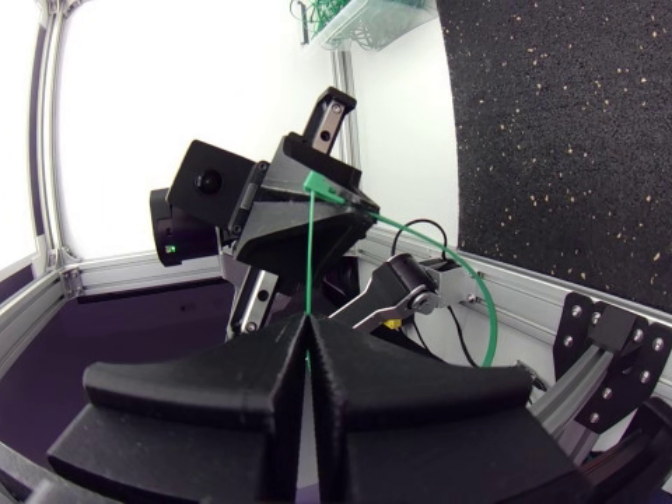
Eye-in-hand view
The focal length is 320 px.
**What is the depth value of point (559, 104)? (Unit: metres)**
Around 0.283 metres

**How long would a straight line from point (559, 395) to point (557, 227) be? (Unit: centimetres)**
Around 22.9 centimetres

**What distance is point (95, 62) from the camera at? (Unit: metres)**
Around 0.483 metres

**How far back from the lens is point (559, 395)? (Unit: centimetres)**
Around 17.9 centimetres

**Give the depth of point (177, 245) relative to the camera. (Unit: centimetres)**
Around 22.5 centimetres

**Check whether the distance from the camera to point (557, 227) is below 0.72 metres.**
Yes

